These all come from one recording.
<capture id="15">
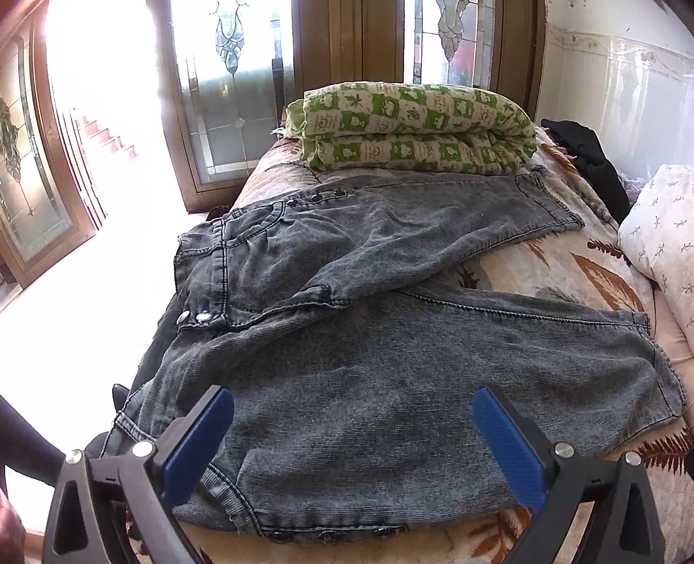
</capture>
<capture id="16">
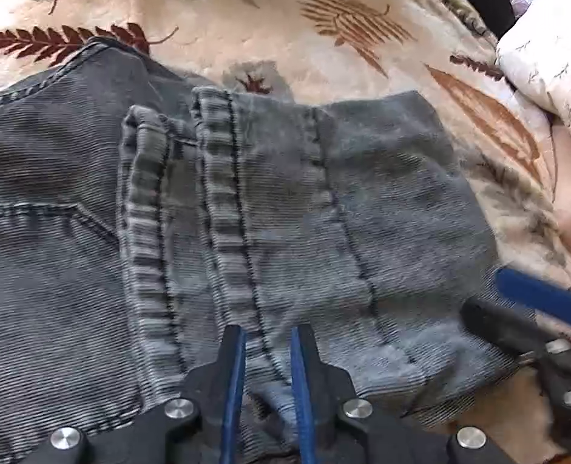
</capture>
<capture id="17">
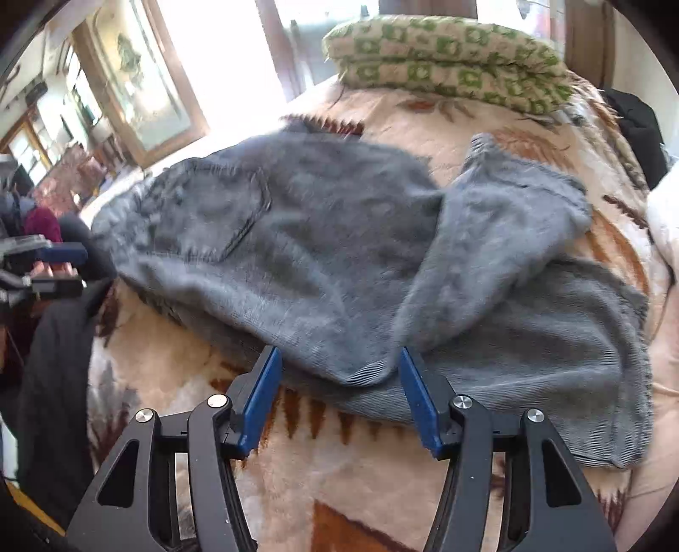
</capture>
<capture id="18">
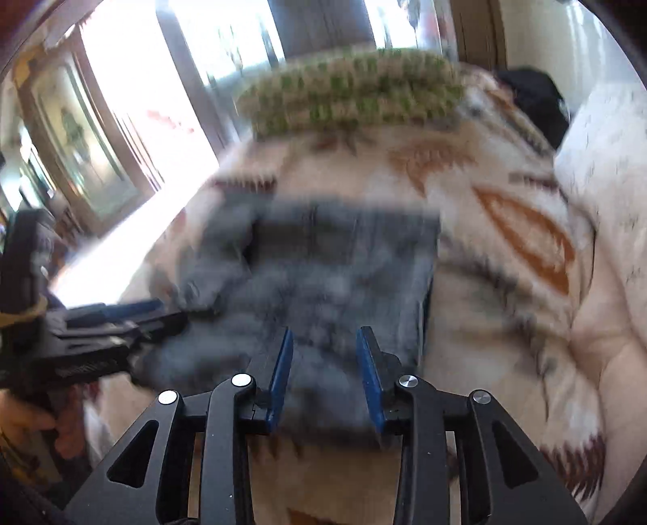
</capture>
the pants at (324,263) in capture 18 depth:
18.8 cm
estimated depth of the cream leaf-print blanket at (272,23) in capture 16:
31.1 cm
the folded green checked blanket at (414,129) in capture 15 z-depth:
42.5 cm
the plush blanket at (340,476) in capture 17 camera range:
12.1 cm
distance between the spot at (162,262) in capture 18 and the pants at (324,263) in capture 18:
26.0 cm
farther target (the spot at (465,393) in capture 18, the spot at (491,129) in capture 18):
the spot at (491,129) in capture 18
